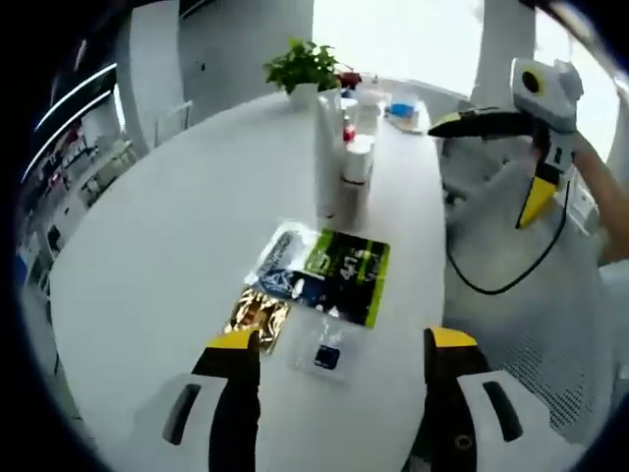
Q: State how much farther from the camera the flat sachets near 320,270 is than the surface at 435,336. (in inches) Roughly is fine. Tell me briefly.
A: by 6 inches
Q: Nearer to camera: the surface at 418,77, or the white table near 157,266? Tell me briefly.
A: Pretty sure it's the white table near 157,266.
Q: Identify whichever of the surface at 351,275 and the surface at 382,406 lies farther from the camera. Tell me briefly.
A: The more distant is the surface at 351,275.
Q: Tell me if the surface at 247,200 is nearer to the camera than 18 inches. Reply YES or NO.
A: YES
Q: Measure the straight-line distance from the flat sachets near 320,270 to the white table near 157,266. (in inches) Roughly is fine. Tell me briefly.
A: Just about 10 inches.
